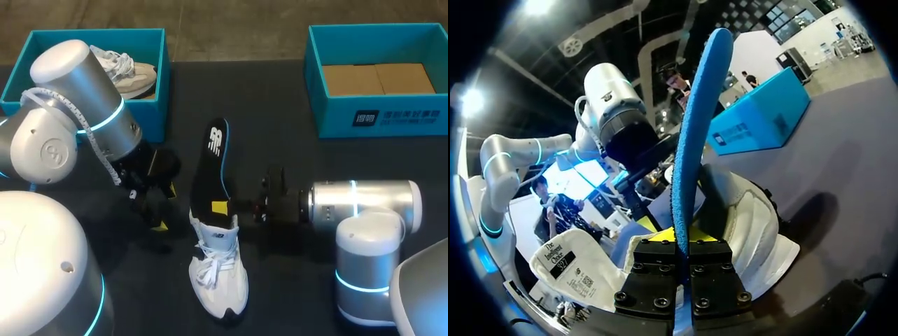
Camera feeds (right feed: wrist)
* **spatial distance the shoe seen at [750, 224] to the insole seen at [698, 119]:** 7.9 centimetres.
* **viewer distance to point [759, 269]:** 9.4 centimetres.
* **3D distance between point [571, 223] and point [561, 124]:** 509.0 centimetres.
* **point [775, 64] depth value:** 340.3 centimetres.
